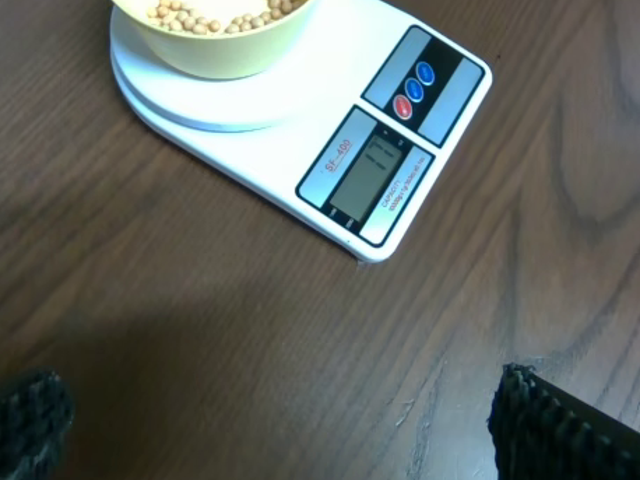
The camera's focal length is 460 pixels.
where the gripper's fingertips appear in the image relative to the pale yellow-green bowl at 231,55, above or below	below
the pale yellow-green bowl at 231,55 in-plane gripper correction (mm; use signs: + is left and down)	(25, -55)
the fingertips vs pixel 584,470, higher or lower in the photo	higher
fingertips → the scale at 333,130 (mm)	187
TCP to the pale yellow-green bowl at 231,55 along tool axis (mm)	161
